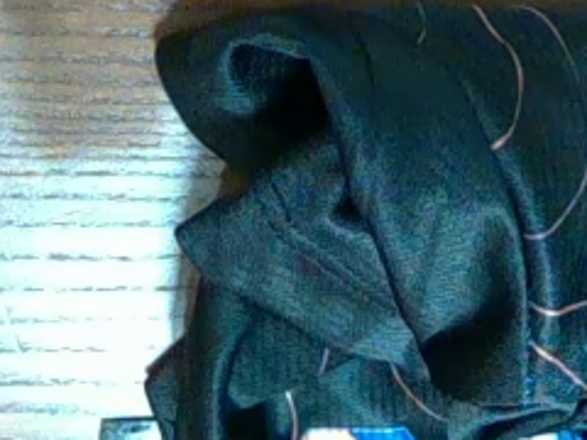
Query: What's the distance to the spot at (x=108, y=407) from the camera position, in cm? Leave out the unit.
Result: 18.1
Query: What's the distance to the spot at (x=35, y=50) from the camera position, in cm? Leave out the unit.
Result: 15.1
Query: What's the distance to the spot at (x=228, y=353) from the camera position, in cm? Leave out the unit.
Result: 15.0
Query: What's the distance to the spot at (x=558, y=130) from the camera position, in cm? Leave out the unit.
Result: 12.7
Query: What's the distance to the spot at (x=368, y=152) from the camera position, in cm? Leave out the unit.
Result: 11.8
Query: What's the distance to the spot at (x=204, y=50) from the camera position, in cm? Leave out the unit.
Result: 13.5
